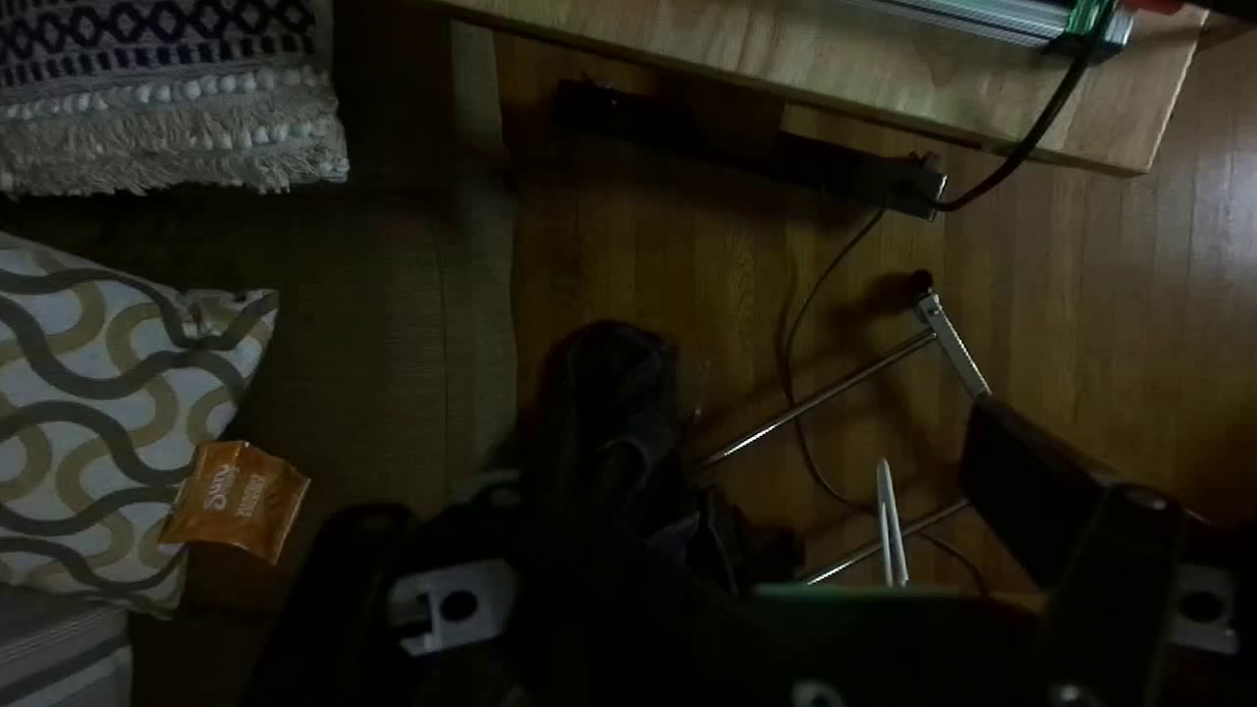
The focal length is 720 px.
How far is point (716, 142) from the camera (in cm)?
113.3
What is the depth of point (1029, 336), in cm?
118.9
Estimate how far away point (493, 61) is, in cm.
120.3
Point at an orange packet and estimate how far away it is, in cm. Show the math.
Position in the image: (242, 492)
Endpoints: (221, 542), (260, 450)
Size in the image = √((260 − 221)² + (542 − 450)²) = 100 px
Real size ≈ 13.0 cm
Depth = focal length × real size ÷ size in the image = 720 × 13.0 ÷ 100 = 93.6 cm
